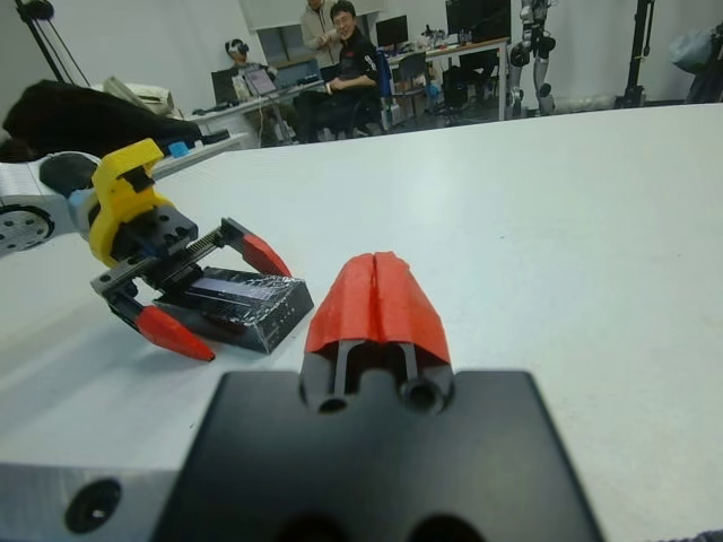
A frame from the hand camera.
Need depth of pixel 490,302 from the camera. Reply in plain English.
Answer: Pixel 490,302 has a depth from the camera of 210 mm.
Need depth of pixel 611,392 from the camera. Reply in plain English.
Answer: Pixel 611,392 has a depth from the camera of 144 mm.
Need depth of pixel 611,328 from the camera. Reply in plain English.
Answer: Pixel 611,328 has a depth from the camera of 173 mm.
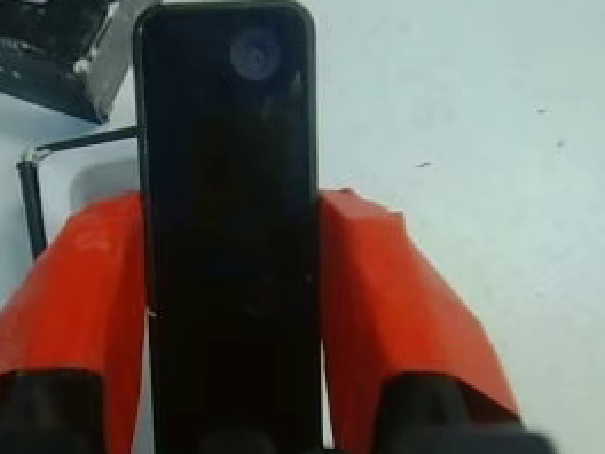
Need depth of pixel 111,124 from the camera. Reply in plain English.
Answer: Pixel 111,124 has a depth from the camera of 177 mm.
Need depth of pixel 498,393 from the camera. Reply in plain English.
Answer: Pixel 498,393 has a depth from the camera of 76 mm.
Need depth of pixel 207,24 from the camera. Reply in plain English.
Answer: Pixel 207,24 has a depth from the camera of 108 mm.
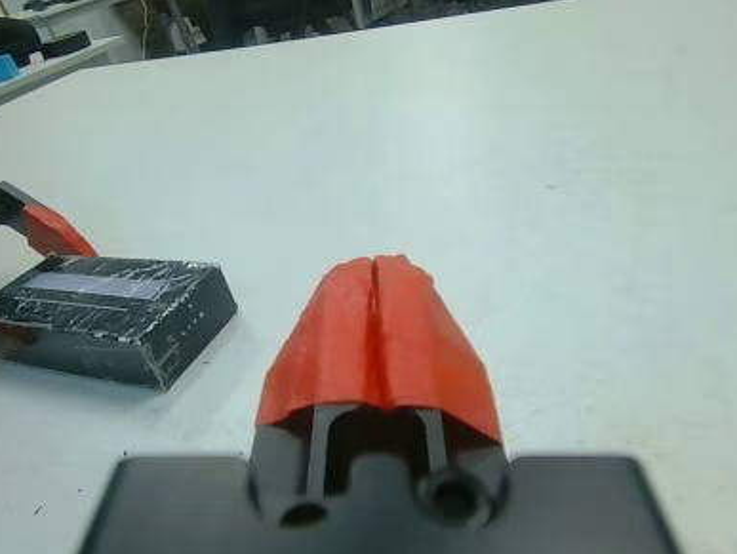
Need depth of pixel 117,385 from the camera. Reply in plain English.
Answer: Pixel 117,385 has a depth from the camera of 236 mm.
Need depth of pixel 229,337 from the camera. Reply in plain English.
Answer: Pixel 229,337 has a depth from the camera of 248 mm.
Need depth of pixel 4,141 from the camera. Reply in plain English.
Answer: Pixel 4,141 has a depth from the camera of 649 mm.
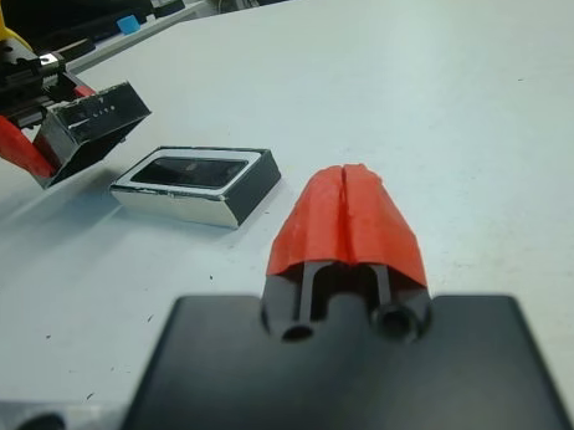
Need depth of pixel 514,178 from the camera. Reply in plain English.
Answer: Pixel 514,178 has a depth from the camera of 165 mm.
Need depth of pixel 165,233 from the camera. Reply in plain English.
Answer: Pixel 165,233 has a depth from the camera of 241 mm.
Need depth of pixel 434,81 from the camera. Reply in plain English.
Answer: Pixel 434,81 has a depth from the camera of 277 mm.
